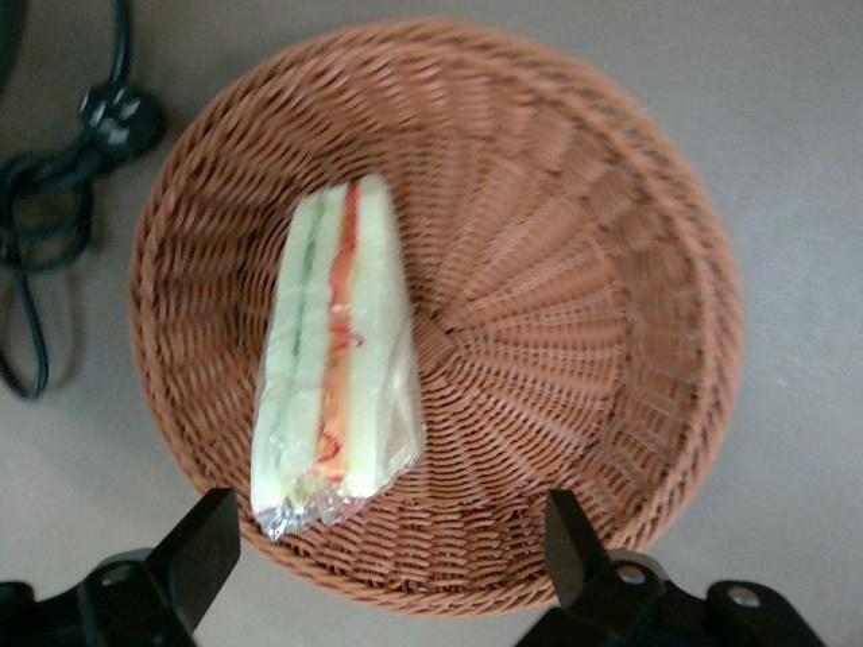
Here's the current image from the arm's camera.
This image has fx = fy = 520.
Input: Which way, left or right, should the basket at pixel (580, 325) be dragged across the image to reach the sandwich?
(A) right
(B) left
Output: B
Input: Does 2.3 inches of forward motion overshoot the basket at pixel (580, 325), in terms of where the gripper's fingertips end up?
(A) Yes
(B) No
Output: B
